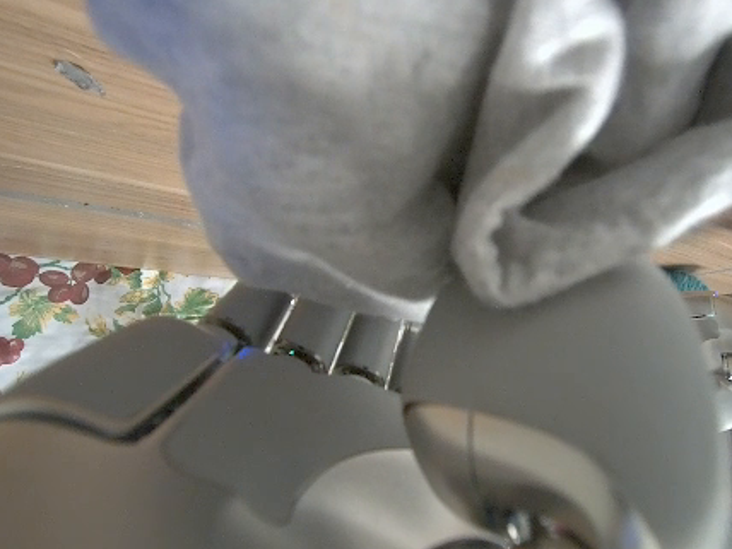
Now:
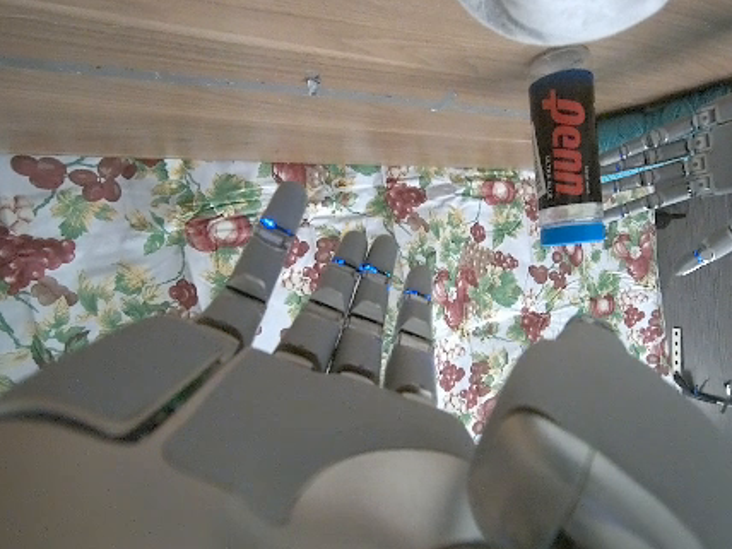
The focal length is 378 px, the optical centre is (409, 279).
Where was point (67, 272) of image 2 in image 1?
[5, 374]
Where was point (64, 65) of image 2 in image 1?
[53, 200]
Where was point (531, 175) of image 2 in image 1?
hidden
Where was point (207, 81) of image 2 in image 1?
[189, 222]
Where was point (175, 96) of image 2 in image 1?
[157, 228]
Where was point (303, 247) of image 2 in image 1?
hidden
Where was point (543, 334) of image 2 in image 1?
hidden
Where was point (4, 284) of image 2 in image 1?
out of view
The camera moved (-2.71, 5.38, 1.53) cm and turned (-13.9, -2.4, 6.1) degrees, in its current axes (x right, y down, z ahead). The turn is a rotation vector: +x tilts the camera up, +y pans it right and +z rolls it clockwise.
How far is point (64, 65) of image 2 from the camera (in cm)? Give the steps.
In image 1: (53, 200)
Lens distortion: small, but non-square pixels can throw off triangulation
Depth by eye: about 33.1 cm
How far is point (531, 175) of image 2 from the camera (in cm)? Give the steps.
In image 1: hidden, so can't triangulate
Depth by eye: about 92.1 cm
